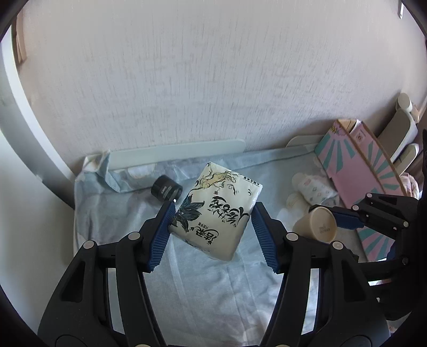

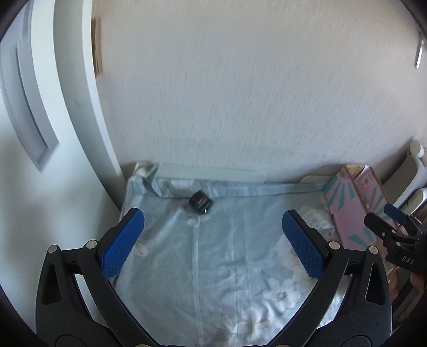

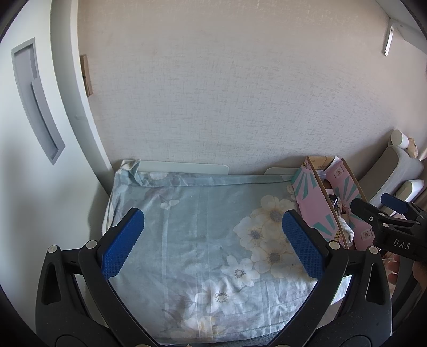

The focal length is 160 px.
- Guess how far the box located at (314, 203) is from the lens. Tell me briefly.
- The box located at (314, 203) sits about 36.6 centimeters away.
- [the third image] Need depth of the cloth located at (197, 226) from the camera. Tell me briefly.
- Looks like 38.9 centimeters.
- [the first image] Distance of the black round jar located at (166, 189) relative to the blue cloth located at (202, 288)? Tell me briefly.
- Best guess: 16.2 centimeters.
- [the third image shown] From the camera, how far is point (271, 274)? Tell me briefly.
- The camera is 31.7 centimeters from point (271, 274).
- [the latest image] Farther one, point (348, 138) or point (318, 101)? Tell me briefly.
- The more distant is point (348, 138).
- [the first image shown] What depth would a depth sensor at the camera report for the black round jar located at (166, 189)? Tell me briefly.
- The black round jar located at (166, 189) sits about 24.3 centimeters away.
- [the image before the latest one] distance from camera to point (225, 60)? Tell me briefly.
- Its depth is about 18.7 centimeters.
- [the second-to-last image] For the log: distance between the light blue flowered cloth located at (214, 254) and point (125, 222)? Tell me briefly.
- 25.3 centimeters or so.
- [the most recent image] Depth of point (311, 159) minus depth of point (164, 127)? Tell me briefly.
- Around 5.7 centimeters, I think.
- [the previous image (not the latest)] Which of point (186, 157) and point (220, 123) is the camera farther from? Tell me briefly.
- It would be point (186, 157).
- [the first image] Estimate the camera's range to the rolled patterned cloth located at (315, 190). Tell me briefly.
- Depth: 25.8 centimeters.
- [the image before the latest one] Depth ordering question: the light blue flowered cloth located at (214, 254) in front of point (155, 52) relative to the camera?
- no
